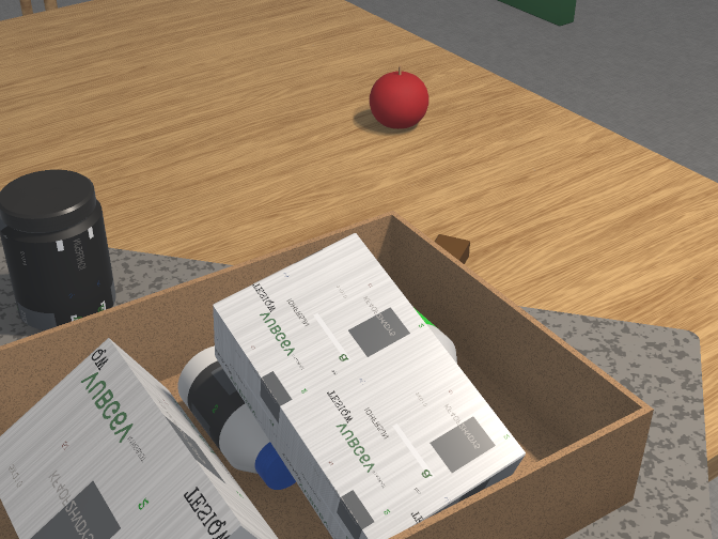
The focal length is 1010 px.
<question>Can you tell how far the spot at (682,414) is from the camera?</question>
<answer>Approximately 68.8 centimetres.</answer>
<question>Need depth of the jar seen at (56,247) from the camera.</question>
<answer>Approximately 70.7 centimetres.</answer>
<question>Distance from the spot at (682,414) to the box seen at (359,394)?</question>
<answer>Approximately 26.0 centimetres.</answer>
